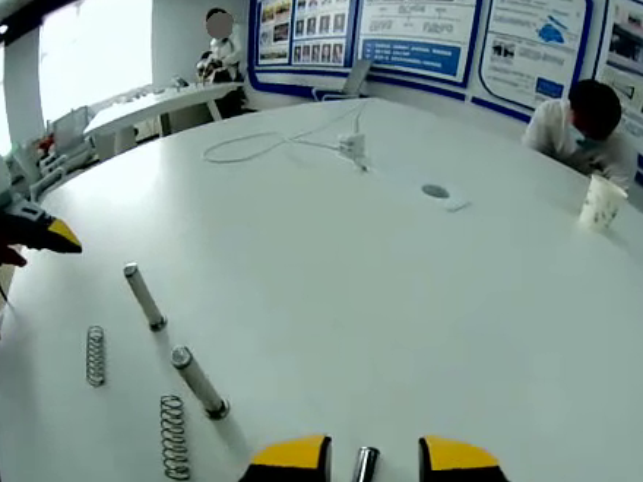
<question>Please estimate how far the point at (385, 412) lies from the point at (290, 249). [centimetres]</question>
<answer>17.8 centimetres</answer>
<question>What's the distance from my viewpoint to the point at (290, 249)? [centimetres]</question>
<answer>29.4 centimetres</answer>
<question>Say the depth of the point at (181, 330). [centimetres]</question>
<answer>21.4 centimetres</answer>
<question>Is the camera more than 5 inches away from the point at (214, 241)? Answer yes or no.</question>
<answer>yes</answer>
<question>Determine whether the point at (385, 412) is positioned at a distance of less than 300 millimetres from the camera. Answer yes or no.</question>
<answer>yes</answer>
